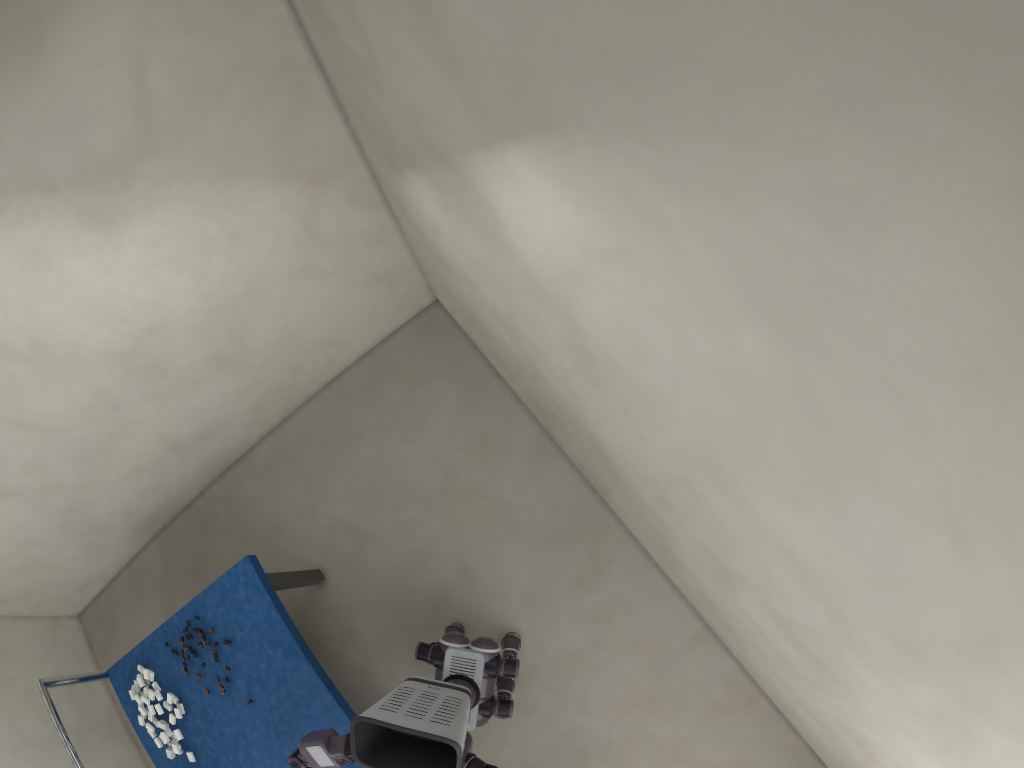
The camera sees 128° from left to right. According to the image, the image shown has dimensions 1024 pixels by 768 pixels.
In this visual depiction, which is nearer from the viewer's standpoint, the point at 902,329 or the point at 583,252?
the point at 902,329

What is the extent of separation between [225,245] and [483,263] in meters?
1.221

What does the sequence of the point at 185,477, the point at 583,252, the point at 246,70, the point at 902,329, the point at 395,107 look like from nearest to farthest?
1. the point at 902,329
2. the point at 583,252
3. the point at 395,107
4. the point at 246,70
5. the point at 185,477

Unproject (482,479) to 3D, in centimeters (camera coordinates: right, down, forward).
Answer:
(-17.7, 57.3, 269.6)

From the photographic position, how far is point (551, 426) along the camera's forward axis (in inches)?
97.43

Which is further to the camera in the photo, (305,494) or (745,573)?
(305,494)

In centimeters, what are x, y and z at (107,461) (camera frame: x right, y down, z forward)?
(-239.8, 45.9, 193.2)

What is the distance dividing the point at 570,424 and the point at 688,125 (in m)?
1.634

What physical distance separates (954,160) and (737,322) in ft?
1.138

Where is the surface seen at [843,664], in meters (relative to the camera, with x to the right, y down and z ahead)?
(0.828, 0.701, 0.775)

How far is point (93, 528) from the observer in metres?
2.153

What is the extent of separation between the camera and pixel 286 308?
2.226 metres

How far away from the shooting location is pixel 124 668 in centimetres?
171.1

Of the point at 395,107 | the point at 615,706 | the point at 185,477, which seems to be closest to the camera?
the point at 395,107

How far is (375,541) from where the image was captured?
2.634 m

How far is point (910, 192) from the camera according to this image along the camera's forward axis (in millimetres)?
208

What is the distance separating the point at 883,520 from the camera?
1.410ft

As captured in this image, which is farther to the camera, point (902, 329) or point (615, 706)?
point (615, 706)

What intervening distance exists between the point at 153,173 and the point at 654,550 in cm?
282.8

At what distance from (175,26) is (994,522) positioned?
2.063m

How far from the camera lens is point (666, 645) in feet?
7.418

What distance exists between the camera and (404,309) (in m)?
2.970

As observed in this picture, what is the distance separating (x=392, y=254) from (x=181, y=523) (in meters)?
2.637
